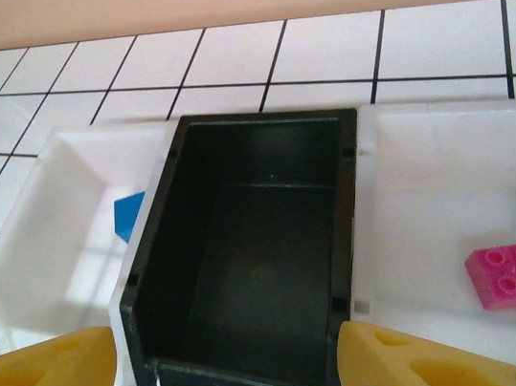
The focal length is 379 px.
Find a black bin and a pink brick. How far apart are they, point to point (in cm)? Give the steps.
Black bin: at (246, 259), depth ≈ 28.4 cm
Pink brick: at (497, 275), depth ≈ 21.5 cm
Gap across the image ≈ 13.9 cm
Depth gap = 28.4 - 21.5 = 6.9 cm
Total distance = sqrt(gap across the image^2 + depth gap^2) = sqrt(13.9^2 + 6.9^2) = 15.5 cm
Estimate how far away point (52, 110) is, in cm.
47.1
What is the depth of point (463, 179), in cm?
26.0
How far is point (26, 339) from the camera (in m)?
0.263
